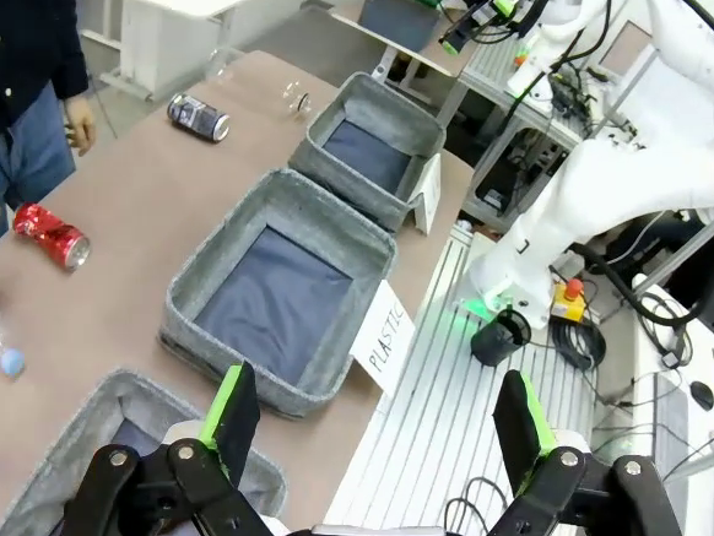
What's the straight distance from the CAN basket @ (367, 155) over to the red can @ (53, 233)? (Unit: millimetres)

Roughly 587 millimetres.

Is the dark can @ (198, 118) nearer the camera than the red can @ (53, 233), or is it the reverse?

The red can.

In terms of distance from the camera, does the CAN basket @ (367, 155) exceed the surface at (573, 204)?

Yes.

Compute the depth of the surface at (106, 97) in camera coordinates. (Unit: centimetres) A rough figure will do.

Roughly 170 centimetres.

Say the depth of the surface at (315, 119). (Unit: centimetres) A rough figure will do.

Roughly 72 centimetres.

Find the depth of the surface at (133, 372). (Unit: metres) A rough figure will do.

Roughly 0.40 metres.

